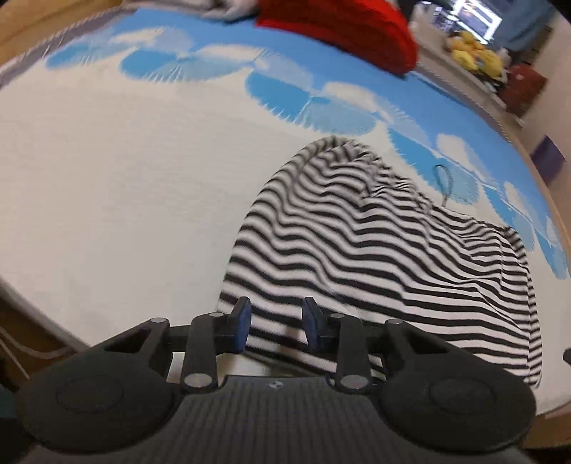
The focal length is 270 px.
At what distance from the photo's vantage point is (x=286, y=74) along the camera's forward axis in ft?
1.614

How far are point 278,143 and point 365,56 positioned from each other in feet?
2.231

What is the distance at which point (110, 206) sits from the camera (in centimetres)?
24.2

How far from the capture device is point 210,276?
9.29 inches

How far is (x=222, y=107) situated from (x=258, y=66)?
209 millimetres

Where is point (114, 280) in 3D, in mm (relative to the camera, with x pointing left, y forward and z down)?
(152, 208, 36)

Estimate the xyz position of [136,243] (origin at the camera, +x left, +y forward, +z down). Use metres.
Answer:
(0.139, 0.232, 0.002)

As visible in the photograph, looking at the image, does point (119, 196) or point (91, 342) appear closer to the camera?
point (91, 342)

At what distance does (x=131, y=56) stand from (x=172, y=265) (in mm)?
526

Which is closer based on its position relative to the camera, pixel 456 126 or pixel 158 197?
pixel 158 197

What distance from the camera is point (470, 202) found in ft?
1.453

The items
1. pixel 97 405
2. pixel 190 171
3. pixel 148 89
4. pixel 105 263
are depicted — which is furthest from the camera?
pixel 148 89

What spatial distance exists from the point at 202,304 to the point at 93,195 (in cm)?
17.8

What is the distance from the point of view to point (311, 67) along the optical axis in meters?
0.553

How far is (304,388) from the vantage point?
0.059 metres

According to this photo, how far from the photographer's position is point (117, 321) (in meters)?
0.191

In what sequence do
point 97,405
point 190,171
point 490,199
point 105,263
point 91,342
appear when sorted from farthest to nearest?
point 490,199 > point 190,171 > point 105,263 > point 91,342 > point 97,405

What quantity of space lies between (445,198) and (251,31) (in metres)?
0.718

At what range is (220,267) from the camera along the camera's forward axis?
24.3 centimetres

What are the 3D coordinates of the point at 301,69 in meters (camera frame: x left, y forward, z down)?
(-0.050, 0.531, -0.403)

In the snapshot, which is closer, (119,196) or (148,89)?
(119,196)

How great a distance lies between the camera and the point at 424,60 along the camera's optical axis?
3.268 ft

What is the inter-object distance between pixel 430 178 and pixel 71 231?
1.819ft
